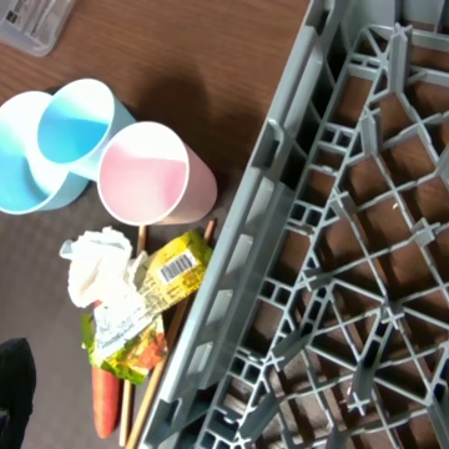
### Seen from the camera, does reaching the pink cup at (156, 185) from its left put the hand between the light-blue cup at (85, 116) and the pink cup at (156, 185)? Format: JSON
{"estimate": "yes"}

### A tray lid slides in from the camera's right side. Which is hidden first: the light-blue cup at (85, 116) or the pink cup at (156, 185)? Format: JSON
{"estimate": "the pink cup"}

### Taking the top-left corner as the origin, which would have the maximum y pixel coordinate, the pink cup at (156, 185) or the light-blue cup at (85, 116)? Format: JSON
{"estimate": "the pink cup"}

